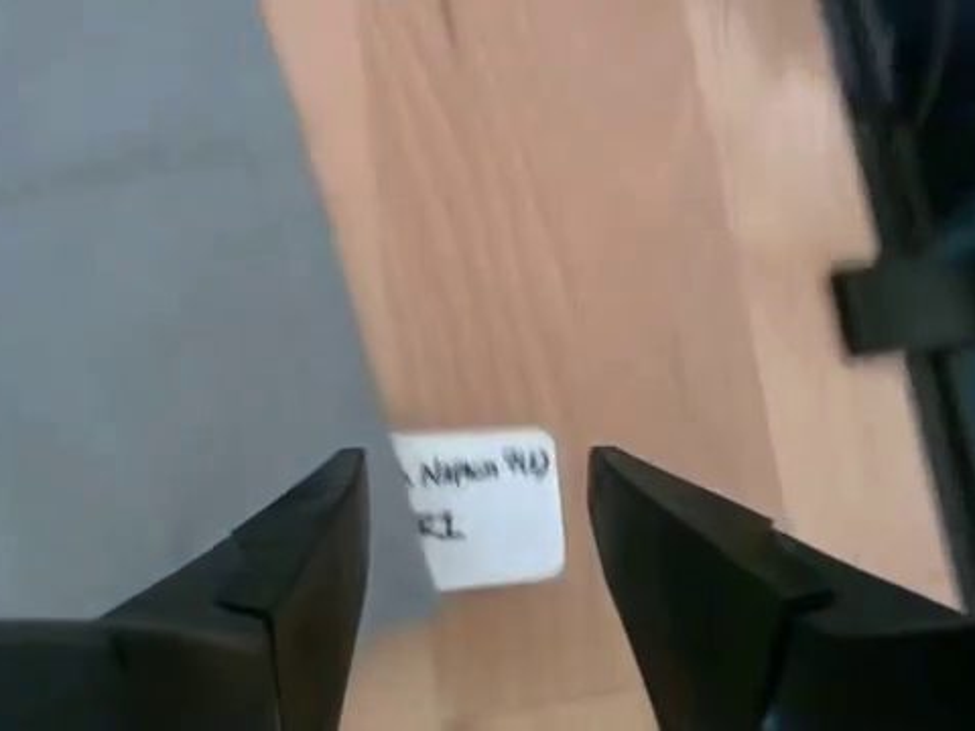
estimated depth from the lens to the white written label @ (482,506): 15.4 cm
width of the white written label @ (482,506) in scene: 3.5 cm
